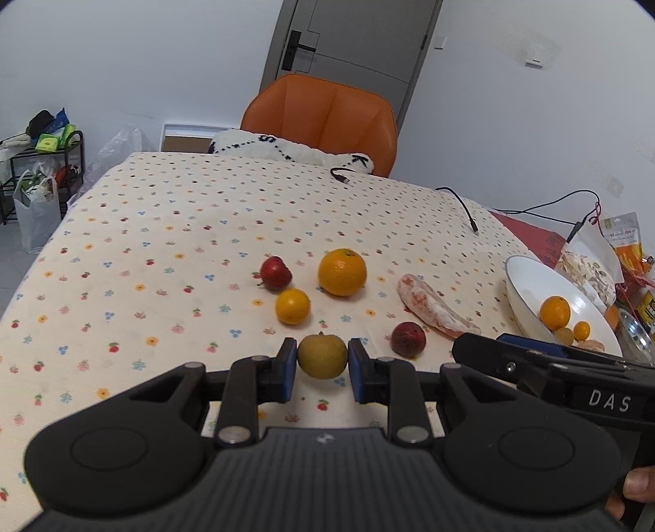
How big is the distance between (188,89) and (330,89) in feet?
3.00

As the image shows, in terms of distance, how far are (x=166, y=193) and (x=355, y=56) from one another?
158.9 centimetres

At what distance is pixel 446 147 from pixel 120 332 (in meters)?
1.57

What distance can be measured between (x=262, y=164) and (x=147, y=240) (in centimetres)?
27.4

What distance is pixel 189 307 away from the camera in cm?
19.5

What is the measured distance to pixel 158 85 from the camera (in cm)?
119.5

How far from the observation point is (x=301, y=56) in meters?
1.32

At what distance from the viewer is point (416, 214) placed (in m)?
0.46

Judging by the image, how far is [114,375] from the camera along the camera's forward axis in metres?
0.14

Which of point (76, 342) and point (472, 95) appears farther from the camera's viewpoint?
point (472, 95)

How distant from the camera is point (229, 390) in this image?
7.9 cm

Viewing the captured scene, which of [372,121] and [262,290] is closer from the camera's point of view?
[262,290]

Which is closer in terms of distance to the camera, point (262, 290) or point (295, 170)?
point (262, 290)

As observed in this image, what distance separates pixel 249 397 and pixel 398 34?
1946 millimetres

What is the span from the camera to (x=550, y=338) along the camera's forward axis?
217 millimetres

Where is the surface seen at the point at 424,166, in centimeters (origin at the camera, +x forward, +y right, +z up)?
(153.2, 54.2, 58.1)

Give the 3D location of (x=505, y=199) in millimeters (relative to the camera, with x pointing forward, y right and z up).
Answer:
(1048, 729, 296)

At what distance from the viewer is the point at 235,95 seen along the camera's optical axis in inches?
54.13

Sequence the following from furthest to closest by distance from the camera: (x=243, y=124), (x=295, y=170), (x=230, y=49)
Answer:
(x=230, y=49)
(x=243, y=124)
(x=295, y=170)

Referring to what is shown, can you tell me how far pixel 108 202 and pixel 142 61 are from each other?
1.48 meters

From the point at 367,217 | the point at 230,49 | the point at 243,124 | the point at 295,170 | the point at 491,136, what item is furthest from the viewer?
the point at 230,49

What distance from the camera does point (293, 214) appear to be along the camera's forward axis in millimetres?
342

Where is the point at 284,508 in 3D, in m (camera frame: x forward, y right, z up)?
(0.039, -0.007, -0.039)
